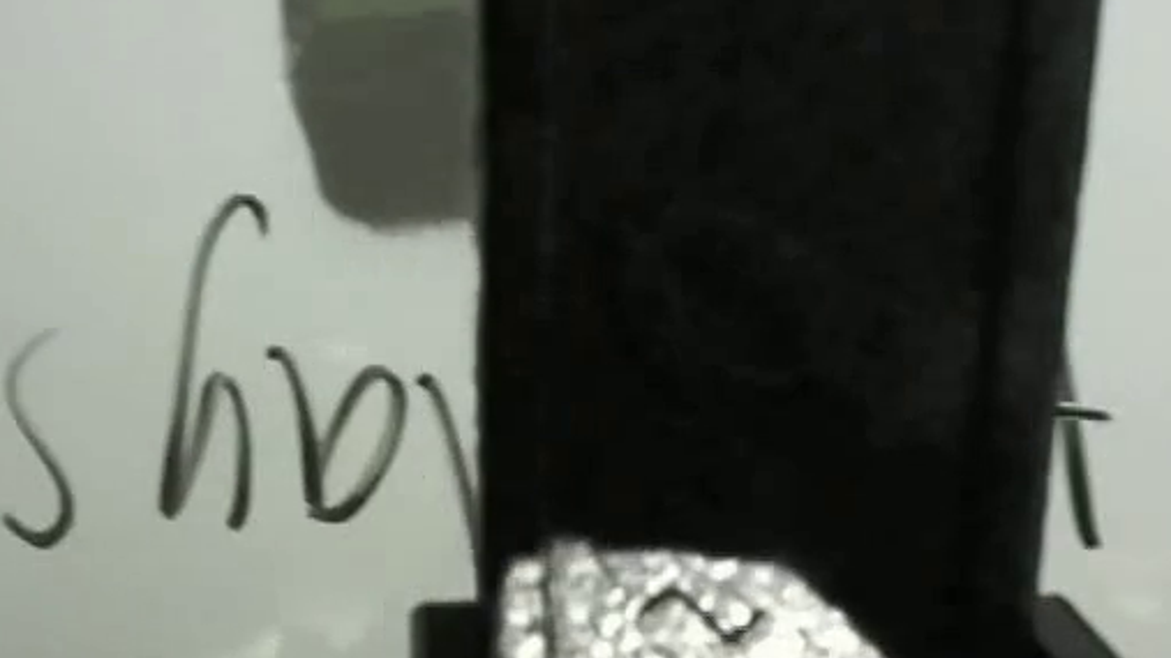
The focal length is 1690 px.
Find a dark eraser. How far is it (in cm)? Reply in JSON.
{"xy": [784, 61], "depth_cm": 13.9}
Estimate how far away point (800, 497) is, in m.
0.145
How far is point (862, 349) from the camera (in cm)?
14.3
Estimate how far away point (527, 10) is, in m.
0.140
